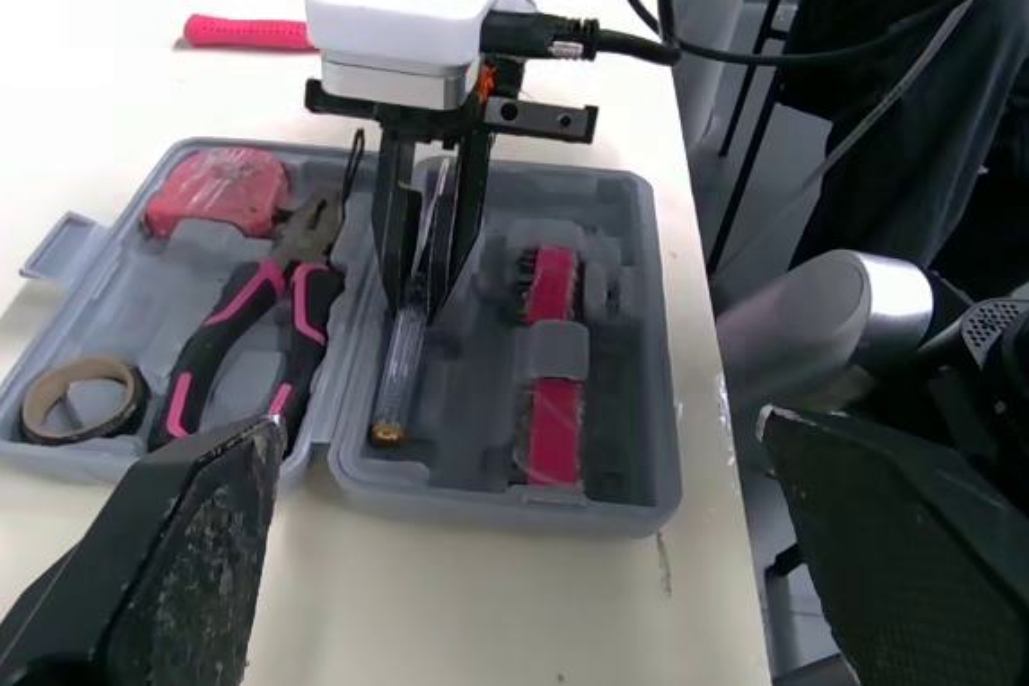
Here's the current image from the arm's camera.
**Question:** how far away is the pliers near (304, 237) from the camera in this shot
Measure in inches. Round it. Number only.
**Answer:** 12

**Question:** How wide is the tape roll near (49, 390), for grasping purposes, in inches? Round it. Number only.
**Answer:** 2

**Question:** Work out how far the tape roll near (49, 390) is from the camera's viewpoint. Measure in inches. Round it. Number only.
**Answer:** 10

